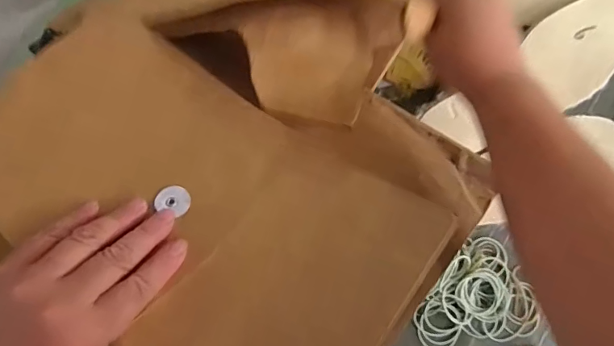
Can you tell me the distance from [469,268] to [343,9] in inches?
11.16

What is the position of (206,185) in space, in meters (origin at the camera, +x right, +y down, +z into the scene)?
(-0.074, 0.009, 0.339)

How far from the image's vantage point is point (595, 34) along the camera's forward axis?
47.4 cm

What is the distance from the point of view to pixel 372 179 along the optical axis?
0.34 meters

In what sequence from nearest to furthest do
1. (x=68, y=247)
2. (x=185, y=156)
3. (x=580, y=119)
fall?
(x=68, y=247) < (x=185, y=156) < (x=580, y=119)

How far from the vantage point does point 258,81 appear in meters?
0.37

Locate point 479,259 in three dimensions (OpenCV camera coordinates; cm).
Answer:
(17.9, 9.0, 46.4)

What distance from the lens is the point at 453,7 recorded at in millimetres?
326

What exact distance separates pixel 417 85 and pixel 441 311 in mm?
261

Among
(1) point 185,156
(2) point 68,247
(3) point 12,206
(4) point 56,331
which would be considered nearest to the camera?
(4) point 56,331

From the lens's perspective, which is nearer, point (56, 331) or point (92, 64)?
point (56, 331)

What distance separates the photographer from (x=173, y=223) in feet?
1.03

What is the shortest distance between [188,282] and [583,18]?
47.7 cm

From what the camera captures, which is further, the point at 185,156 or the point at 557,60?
the point at 557,60

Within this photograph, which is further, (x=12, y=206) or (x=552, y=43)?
(x=552, y=43)

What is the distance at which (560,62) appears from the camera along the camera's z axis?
1.584ft

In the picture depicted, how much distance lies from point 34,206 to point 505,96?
0.33m

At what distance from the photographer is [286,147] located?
36.1cm

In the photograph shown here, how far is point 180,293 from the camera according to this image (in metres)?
0.29

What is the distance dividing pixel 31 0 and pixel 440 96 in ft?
2.28

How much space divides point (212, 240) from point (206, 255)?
11 millimetres

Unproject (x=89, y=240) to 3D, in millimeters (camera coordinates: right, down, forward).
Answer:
(-132, 41, 285)

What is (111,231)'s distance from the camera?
0.29 m
